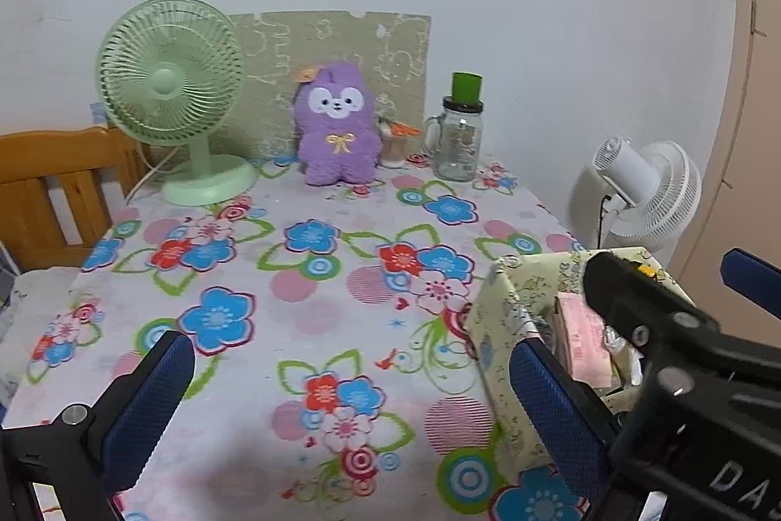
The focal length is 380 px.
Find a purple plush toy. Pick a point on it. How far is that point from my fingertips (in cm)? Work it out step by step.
Where the fingertips would meet: at (349, 325), depth ≈ 13.1 cm
Purple plush toy: at (340, 135), depth ≈ 60.9 cm
Ahead = object depth − fingertip depth = 60.9 − 13.1 = 47.8 cm
Right of the fingertips ≈ -1.5 cm
Down from the fingertips ≈ -18.2 cm
Straight-line distance = √(ahead² + right² + down²) = √(47.8² + (-1.5)² + (-18.2)²) = 51.2 cm
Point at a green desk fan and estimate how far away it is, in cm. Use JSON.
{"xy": [172, 91], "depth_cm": 43.5}
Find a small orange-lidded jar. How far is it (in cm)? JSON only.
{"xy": [398, 145], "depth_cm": 67.8}
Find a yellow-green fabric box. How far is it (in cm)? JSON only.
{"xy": [494, 338], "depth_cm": 28.7}
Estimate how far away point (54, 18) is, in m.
0.505
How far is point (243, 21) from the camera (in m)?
0.600
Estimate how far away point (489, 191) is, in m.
0.632
